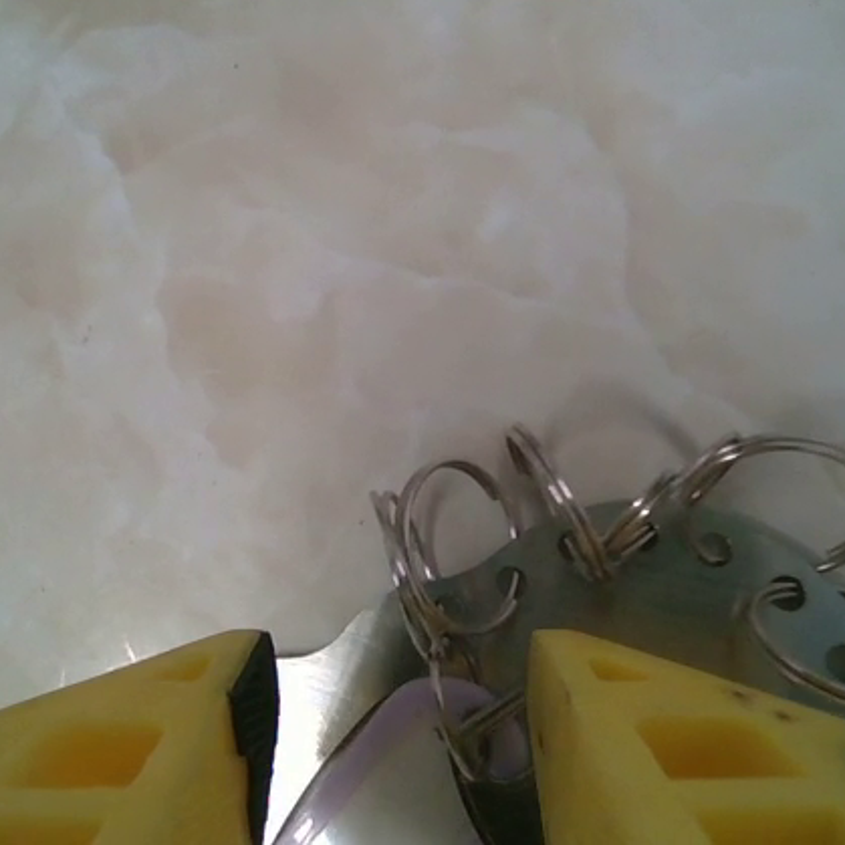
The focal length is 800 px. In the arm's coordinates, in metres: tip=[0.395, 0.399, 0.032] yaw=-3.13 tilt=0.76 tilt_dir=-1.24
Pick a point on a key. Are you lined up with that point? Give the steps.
Key: pixel (386, 791)
Spot straight below the gripper: (434, 657)
Offset right in the image ≈ -0.007 m
Offset up in the image ≈ -0.018 m
Image right, in the arm's axes = (cos(yaw), sin(yaw)) = (cos(-3.13), sin(-3.13)) = (-1.000, -0.012)
Image up, in the arm's axes = (-sin(yaw), cos(yaw)) = (0.012, -1.000)
Move = offset right * image right + offset up * image up = -0.007 * (-1.000, -0.012) + (-0.018) * (0.012, -1.000) = (0.007, 0.018) m
New position = tip + move = (0.395, 0.399) + (0.007, 0.018) = (0.402, 0.417) m
Distance to move = sqrt(0.007^2 + 0.018^2) = 0.019 m
Lined up (within 0.02 m)? 0.019 < 0.02, so yes
